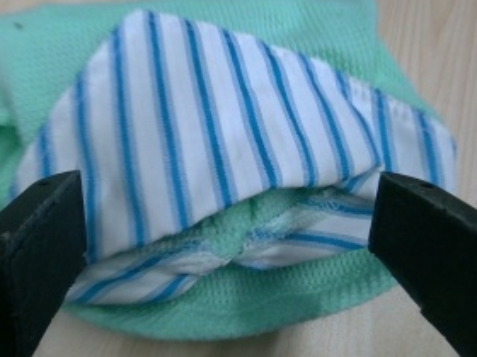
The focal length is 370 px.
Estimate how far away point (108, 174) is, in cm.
10.8
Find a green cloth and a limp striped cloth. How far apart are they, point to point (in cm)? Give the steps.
Green cloth: at (43, 39), depth ≈ 14.1 cm
Limp striped cloth: at (205, 121), depth ≈ 11.3 cm
Difference across the image ≈ 7.1 cm
Depth difference = 14.1 − 11.3 = 2.8 cm
Distance = √(difference across the image² + depth difference²) = √(7.1² + 2.8²) = 7.6 cm
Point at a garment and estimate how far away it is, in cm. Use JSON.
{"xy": [324, 288], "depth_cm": 12.8}
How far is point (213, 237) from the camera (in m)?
0.106
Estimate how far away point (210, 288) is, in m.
0.117
